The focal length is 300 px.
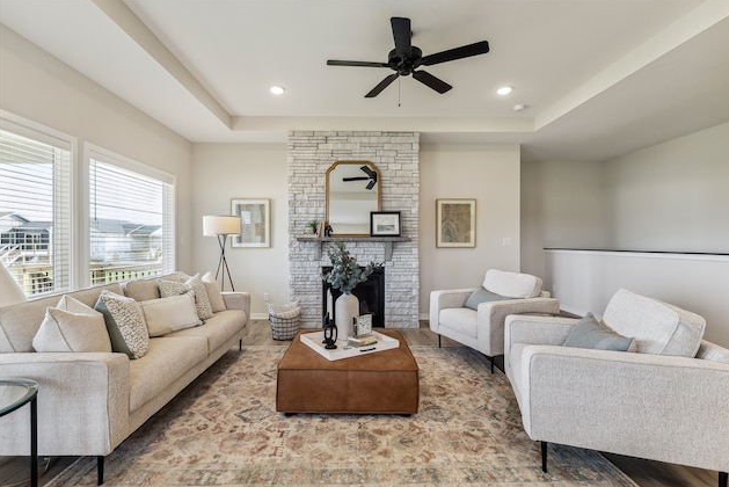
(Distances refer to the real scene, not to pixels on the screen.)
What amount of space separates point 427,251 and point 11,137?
417 cm

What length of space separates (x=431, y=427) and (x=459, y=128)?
11.4 feet

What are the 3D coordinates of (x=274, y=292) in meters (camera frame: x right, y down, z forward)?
(-1.33, 0.72, 4.44)

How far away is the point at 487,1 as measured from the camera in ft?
6.63

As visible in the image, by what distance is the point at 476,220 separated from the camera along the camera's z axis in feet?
14.5

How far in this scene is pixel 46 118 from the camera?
2.30m

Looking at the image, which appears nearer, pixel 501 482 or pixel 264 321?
pixel 501 482

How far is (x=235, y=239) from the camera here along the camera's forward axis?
4.43 m

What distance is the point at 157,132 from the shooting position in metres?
3.69

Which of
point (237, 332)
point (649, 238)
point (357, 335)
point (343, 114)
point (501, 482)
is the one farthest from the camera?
point (649, 238)

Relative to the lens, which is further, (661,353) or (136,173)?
(136,173)

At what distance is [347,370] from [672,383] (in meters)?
1.62

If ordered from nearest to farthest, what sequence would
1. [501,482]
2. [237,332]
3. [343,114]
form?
1. [501,482]
2. [237,332]
3. [343,114]

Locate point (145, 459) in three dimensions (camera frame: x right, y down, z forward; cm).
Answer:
(-118, 117, 163)

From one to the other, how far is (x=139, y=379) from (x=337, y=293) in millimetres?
2610

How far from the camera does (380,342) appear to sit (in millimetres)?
2301

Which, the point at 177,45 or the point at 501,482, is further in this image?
the point at 177,45

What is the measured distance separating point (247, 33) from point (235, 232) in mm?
2117

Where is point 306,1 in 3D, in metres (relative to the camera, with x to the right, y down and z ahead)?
(-0.39, -1.61, 2.02)

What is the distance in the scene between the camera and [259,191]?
4448mm

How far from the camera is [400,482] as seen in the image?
1.47 metres

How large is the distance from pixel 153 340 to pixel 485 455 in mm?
2356

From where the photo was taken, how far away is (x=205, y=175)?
14.6 ft
